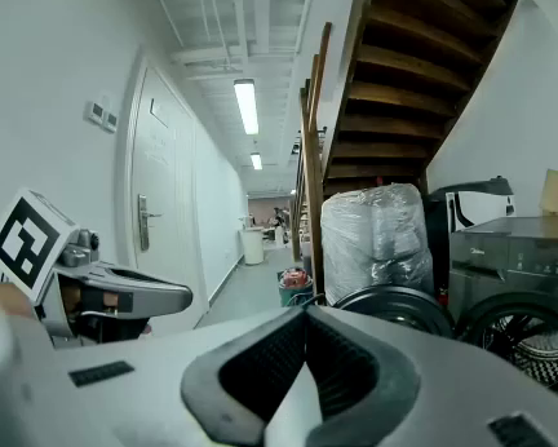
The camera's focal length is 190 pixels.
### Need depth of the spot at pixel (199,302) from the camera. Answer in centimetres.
182.1 centimetres

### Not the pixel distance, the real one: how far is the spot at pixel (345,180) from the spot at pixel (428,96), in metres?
1.144 metres

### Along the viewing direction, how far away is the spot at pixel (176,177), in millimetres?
1558 millimetres

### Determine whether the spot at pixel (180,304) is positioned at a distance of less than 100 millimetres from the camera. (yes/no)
no

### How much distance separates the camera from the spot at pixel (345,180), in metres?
1.933 metres

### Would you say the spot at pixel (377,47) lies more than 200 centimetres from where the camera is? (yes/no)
no

